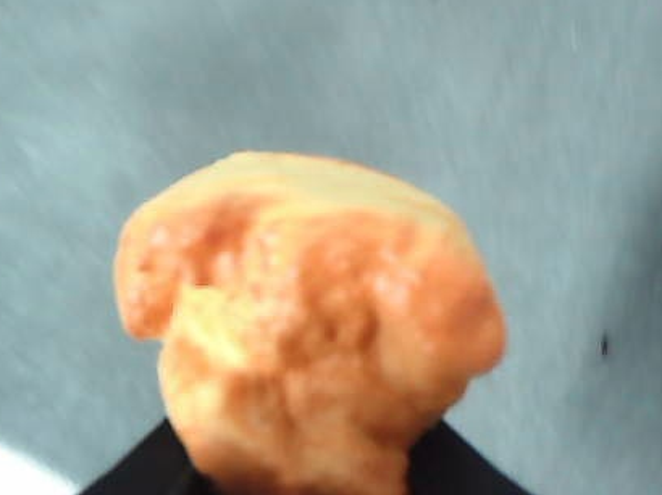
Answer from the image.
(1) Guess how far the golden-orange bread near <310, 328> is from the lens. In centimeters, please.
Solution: 8.1 centimeters
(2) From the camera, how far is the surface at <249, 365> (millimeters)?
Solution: 80 millimeters
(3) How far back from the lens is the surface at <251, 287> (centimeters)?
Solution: 8.2 centimeters
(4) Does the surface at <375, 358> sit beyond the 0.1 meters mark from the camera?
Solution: No
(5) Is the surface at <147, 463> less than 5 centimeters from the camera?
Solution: No
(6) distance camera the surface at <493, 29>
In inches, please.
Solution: 11.9 inches
